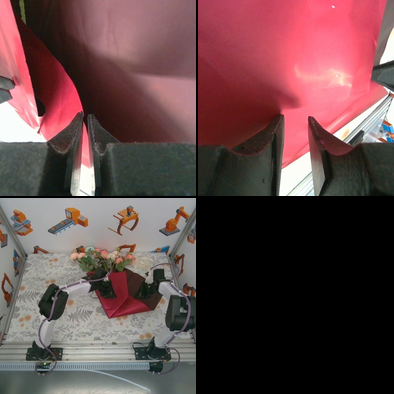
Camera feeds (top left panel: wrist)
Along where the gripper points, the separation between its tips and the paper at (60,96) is 5.2 cm.
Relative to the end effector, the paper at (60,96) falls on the left.
